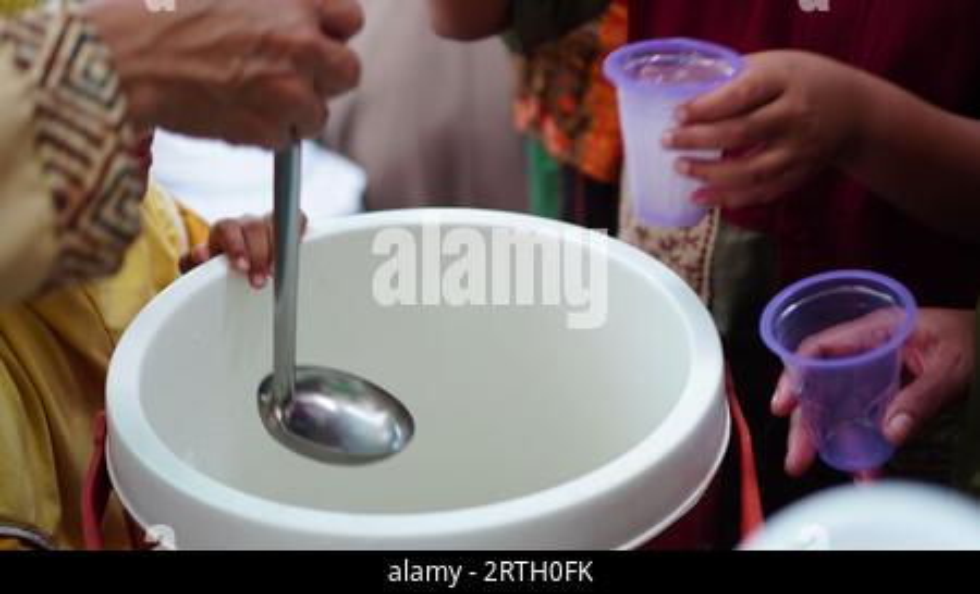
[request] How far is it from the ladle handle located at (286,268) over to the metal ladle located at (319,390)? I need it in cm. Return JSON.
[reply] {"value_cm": 9}
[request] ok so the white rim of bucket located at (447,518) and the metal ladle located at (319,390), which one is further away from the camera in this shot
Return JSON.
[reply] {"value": "metal ladle"}
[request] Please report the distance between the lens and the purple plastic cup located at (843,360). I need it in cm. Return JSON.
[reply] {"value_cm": 96}
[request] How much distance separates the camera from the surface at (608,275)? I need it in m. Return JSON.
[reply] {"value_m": 1.02}
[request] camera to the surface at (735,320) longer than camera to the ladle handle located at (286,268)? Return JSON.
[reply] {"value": true}
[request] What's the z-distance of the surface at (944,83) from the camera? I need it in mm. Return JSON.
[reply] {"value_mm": 1157}
